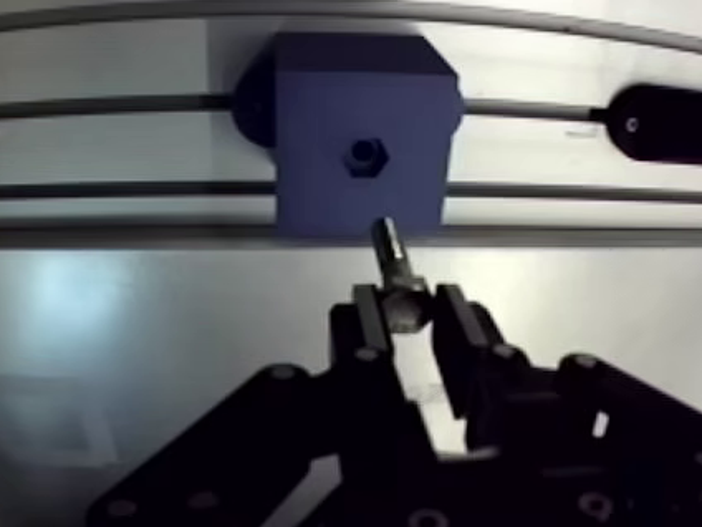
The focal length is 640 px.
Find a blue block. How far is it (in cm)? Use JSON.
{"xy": [361, 154], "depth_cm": 27.2}
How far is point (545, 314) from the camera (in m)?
0.388
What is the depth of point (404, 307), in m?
0.176
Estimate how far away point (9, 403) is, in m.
0.422
